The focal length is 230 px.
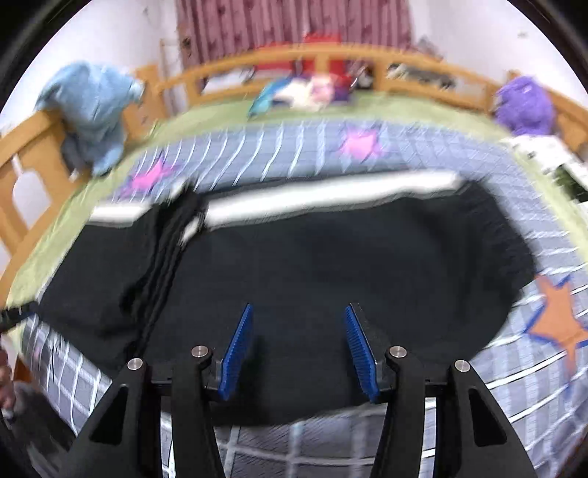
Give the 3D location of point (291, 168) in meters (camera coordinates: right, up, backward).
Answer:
(-0.012, 0.135, -0.357)

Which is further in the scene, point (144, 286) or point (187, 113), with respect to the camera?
point (187, 113)

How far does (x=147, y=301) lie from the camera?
0.582 feet

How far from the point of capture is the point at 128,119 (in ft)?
2.32

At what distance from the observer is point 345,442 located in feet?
0.36

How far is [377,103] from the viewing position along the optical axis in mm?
713

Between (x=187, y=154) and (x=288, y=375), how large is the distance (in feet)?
1.70

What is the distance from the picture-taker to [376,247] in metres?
0.20

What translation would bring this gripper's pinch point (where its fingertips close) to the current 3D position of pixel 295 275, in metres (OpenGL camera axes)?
(-0.004, 0.015, -0.067)

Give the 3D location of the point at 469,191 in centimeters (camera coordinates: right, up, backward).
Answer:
(19.8, 6.9, -20.2)

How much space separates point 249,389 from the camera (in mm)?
139

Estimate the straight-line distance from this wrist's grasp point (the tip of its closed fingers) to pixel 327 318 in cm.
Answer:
4.7

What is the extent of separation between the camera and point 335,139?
16.49 inches

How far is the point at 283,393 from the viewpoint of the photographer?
137 mm

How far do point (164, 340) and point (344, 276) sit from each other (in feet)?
0.56

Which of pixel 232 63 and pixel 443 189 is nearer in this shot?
pixel 443 189

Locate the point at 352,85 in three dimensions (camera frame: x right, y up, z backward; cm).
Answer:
(43.6, 132.0, -143.2)

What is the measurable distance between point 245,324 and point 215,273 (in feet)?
0.38

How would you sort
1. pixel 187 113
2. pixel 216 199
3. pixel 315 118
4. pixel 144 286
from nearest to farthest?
1. pixel 144 286
2. pixel 216 199
3. pixel 315 118
4. pixel 187 113

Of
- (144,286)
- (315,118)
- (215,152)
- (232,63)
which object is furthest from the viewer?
(232,63)

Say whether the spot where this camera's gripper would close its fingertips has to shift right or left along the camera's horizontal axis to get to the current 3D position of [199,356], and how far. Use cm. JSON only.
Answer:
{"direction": "left", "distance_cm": 3.7}

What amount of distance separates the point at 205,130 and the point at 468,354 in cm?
85.3

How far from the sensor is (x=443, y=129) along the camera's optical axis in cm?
49.4

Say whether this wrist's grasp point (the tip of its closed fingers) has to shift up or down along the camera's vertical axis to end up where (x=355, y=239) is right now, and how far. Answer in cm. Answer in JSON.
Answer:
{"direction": "up", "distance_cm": 4.7}

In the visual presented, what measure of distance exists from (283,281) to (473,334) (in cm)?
17.2

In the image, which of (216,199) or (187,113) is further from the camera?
(187,113)

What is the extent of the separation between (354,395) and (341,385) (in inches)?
0.49
